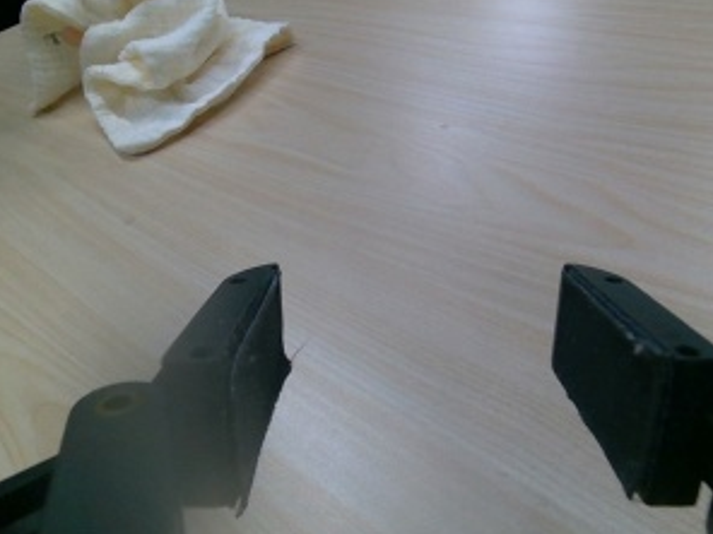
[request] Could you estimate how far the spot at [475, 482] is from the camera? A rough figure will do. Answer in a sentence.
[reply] The spot at [475, 482] appears at a camera distance of 14 centimetres.
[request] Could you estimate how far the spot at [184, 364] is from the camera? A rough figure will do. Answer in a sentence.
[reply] The spot at [184, 364] appears at a camera distance of 7 centimetres.
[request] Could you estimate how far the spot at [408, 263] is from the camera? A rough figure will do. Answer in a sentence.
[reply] The spot at [408, 263] appears at a camera distance of 20 centimetres.
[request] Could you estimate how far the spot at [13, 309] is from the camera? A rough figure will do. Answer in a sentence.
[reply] The spot at [13, 309] appears at a camera distance of 23 centimetres.
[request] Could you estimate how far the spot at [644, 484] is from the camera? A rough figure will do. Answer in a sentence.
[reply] The spot at [644, 484] appears at a camera distance of 7 centimetres.
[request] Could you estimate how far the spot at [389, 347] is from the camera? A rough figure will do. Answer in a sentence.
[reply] The spot at [389, 347] appears at a camera distance of 17 centimetres.
